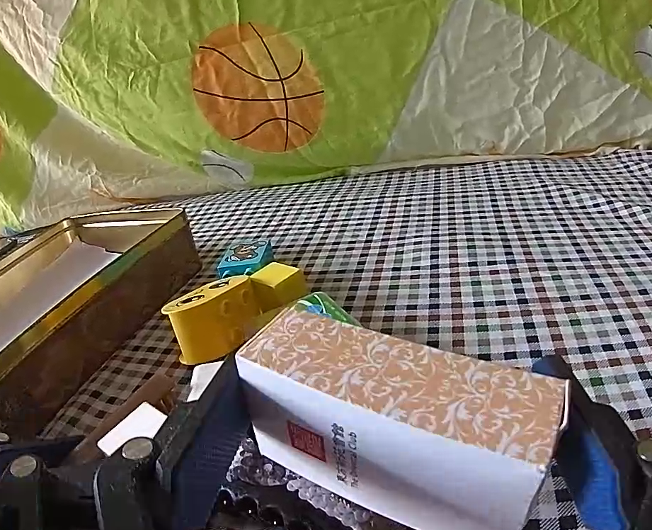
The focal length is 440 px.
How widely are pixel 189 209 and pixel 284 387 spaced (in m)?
0.47

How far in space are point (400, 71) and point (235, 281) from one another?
31.8 centimetres

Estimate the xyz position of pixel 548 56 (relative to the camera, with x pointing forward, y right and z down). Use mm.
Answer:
(405, 246, -238)

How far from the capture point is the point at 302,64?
17.61 inches

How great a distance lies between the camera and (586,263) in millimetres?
263

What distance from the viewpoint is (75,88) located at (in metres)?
0.49

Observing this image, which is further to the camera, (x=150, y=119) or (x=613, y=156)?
(x=150, y=119)

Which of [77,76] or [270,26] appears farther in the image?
[77,76]

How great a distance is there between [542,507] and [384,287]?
0.18 m

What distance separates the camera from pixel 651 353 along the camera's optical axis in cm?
17.6

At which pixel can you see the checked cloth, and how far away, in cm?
(634, 267), 24.4 cm

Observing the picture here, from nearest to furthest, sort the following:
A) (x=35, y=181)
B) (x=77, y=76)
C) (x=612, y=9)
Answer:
(x=612, y=9) < (x=77, y=76) < (x=35, y=181)

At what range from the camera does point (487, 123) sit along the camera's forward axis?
45.7cm

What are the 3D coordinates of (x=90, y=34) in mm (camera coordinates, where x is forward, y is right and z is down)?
(445, -318, -286)

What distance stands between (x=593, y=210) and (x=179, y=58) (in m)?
0.48

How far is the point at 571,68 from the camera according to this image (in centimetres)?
40.5

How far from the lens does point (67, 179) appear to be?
0.56 m

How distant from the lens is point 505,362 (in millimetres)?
203
